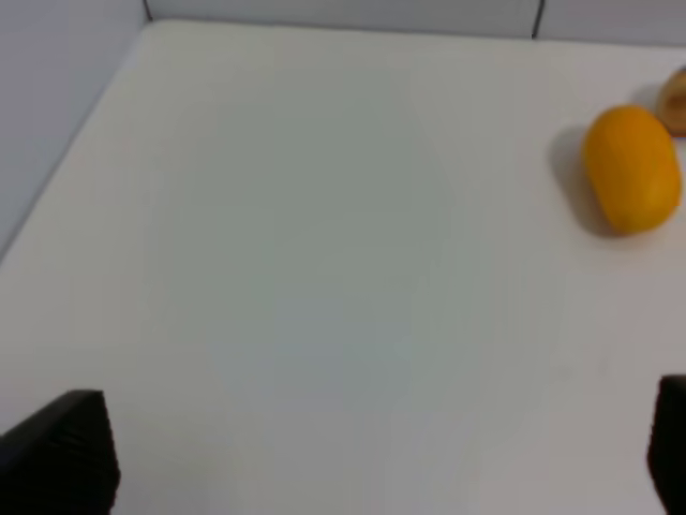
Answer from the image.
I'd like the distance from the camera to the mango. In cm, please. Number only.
44
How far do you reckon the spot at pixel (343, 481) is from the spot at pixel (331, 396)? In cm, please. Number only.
5
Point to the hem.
Hem not found
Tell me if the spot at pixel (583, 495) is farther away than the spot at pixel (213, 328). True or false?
False
